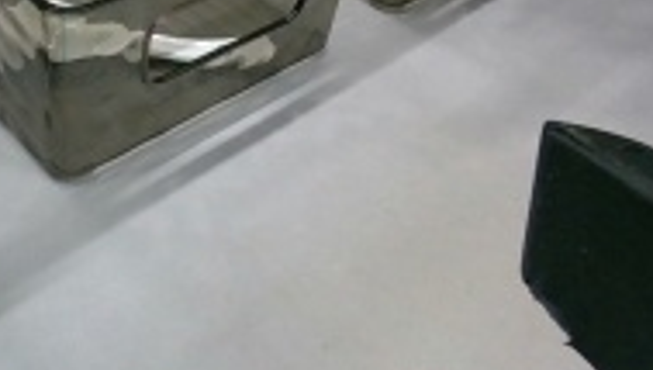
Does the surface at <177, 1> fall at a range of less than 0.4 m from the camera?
Yes
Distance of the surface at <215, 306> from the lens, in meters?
0.24 m
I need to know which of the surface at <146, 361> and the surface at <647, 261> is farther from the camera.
The surface at <146, 361>
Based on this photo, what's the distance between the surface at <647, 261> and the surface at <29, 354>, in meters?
0.18 m
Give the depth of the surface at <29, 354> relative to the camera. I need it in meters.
0.22 m
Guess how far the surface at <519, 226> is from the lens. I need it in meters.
0.30 m
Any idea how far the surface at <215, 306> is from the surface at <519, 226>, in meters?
0.12 m
